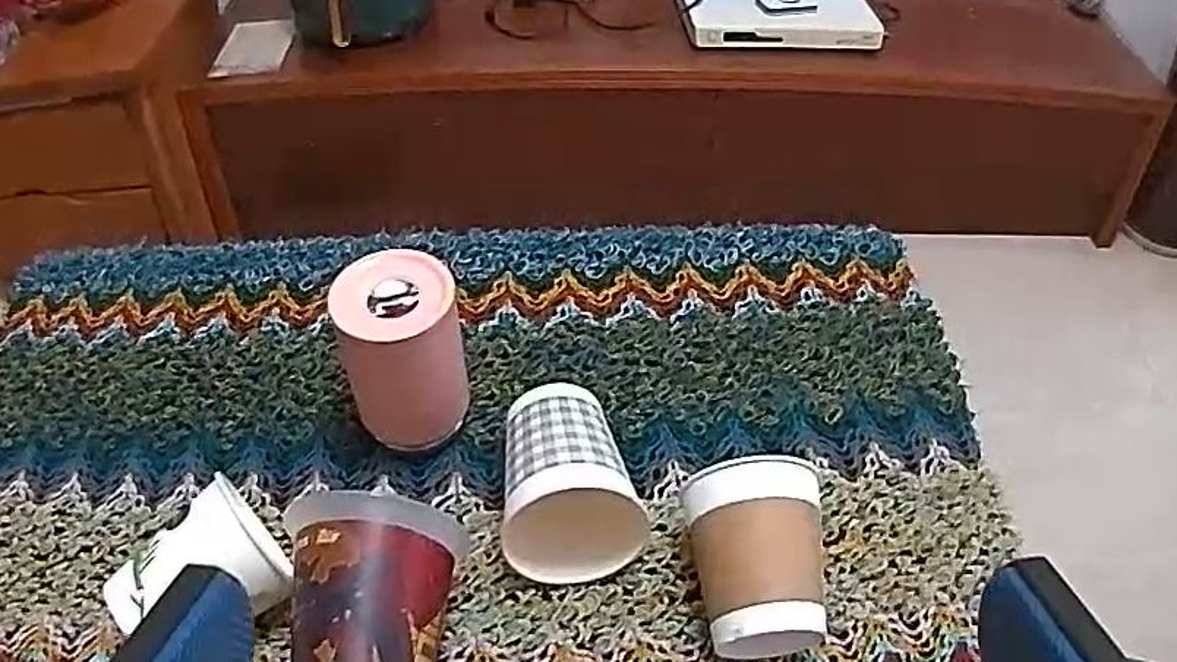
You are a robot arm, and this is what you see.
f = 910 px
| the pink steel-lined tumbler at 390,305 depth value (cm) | 43.9 |
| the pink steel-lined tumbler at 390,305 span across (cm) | 6.3 |
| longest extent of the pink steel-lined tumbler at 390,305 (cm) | 11.1 |
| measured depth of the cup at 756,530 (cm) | 40.1 |
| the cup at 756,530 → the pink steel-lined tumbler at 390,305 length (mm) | 207 |
